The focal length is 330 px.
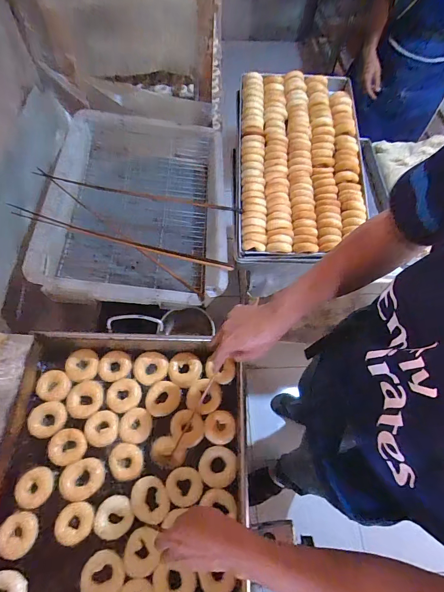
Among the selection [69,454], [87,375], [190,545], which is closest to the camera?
[190,545]

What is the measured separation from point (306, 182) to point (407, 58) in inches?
26.60

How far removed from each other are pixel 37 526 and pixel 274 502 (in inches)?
37.33

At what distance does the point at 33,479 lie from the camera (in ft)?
2.138

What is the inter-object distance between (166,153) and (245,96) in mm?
323

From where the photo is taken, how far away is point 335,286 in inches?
21.31

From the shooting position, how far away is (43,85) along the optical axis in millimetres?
1028

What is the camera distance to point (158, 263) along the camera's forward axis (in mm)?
942

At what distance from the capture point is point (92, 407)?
0.727m

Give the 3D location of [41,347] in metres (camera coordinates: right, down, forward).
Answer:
(-0.407, 0.115, 0.740)

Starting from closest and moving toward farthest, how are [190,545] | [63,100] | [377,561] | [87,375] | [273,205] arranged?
[377,561]
[190,545]
[87,375]
[273,205]
[63,100]

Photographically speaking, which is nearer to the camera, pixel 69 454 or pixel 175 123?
pixel 69 454

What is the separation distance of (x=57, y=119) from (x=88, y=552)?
3.947ft

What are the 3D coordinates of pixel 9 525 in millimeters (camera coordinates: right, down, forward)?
(-397, 429, 614)

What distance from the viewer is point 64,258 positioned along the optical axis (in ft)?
2.935

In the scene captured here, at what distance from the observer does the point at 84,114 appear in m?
1.089

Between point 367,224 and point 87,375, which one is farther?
point 87,375

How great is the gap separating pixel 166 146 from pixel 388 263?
2.905ft

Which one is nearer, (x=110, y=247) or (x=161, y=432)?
(x=161, y=432)

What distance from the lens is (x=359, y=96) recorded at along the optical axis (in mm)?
1210

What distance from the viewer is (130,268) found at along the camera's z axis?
944 mm

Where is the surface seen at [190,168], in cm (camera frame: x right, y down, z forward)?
(-10.9, -44.5, 114.5)

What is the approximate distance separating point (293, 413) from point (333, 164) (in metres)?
1.061
